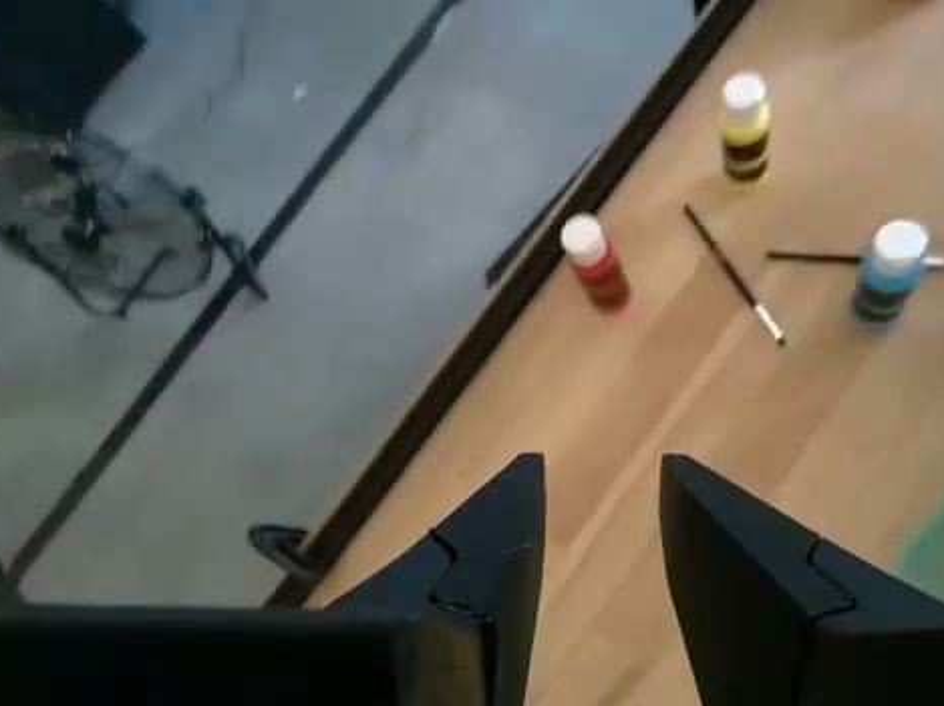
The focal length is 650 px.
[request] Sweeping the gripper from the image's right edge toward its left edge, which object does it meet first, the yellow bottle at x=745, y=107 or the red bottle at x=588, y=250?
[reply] The yellow bottle
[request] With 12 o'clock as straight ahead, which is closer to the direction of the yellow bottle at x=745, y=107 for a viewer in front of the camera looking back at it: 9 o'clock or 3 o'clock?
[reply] 9 o'clock
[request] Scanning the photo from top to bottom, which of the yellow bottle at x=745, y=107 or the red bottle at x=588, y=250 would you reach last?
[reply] The red bottle
